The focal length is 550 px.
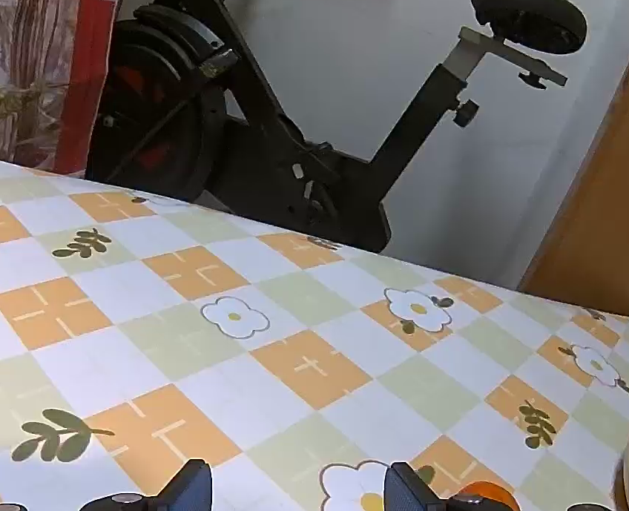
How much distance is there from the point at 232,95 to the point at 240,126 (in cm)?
6.9

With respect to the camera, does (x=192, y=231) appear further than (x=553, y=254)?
No

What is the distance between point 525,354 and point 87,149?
952mm

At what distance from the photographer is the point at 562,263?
0.620 m

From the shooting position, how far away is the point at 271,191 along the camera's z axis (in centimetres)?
113.2

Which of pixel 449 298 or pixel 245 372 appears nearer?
pixel 245 372

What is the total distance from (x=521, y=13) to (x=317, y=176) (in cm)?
49.0

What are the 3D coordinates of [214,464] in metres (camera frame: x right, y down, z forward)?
(-0.043, 0.089, 0.224)

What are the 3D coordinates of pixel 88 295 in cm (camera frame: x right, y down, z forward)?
(-12.8, 2.0, 29.8)

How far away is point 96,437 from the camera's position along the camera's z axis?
215 millimetres

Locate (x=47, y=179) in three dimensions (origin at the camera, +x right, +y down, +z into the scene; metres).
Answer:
(-0.213, -0.067, 0.410)

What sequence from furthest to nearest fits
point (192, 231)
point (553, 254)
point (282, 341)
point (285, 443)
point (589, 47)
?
point (589, 47) > point (553, 254) > point (192, 231) > point (282, 341) > point (285, 443)

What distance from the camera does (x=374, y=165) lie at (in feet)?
3.254

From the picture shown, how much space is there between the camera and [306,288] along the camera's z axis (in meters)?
0.380

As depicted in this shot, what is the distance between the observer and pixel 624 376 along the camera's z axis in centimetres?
42.2

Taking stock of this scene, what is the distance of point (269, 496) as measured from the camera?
8.58 inches

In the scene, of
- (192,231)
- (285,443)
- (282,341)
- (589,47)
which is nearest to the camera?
(285,443)

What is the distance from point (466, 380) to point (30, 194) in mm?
338

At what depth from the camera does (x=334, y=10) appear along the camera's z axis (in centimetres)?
120.6

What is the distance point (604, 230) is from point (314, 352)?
441mm

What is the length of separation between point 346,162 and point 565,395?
28.54 inches

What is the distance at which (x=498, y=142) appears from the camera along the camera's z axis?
1.159 meters

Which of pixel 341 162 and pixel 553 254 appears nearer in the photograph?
pixel 553 254
